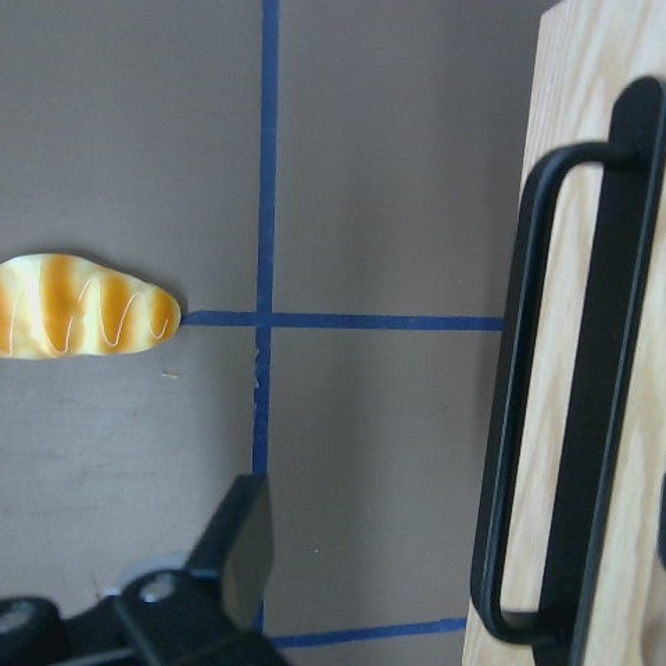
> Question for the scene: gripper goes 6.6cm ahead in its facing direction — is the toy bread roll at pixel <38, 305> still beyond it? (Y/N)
Y
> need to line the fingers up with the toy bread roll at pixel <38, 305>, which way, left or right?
Left!
